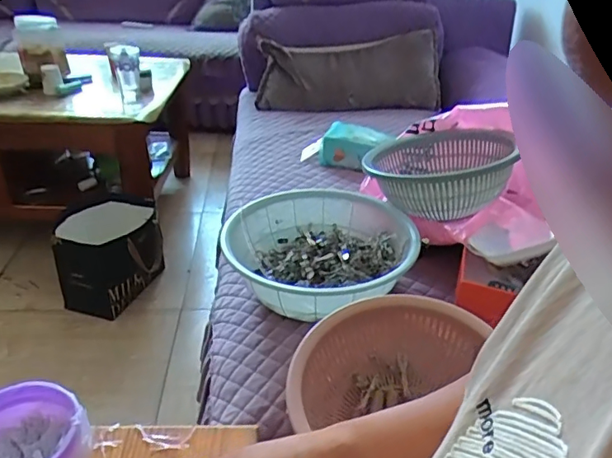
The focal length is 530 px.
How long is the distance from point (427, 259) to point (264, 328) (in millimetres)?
307

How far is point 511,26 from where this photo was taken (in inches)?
72.14

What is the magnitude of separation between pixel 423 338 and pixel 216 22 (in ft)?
6.391

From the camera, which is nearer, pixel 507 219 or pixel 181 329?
pixel 507 219

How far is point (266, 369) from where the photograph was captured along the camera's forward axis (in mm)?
784

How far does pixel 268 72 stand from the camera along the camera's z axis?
5.194ft

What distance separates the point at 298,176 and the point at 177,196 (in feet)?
3.009

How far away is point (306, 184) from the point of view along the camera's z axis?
1268 mm

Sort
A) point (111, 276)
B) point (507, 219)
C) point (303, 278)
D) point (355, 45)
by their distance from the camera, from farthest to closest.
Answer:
point (355, 45), point (111, 276), point (507, 219), point (303, 278)

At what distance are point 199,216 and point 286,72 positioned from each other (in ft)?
2.253

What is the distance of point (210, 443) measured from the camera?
566 millimetres

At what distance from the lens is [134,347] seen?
1405 mm

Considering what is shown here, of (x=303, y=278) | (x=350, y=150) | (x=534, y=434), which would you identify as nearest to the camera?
(x=534, y=434)

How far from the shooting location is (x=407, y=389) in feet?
2.433

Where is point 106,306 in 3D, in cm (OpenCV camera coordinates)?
(-57.0, 22.1, 151.0)

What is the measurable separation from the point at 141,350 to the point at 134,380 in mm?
117

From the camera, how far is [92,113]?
146.4cm

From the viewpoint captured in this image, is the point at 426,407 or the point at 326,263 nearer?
the point at 426,407

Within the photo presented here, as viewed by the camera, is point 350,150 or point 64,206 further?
point 64,206

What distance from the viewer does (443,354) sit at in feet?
2.423

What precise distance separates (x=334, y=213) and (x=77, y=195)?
109.8 centimetres

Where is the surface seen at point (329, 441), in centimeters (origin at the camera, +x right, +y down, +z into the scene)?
(1.6, 14.5, 36.1)

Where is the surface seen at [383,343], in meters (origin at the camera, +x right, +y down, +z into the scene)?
(0.112, 0.167, 0.766)
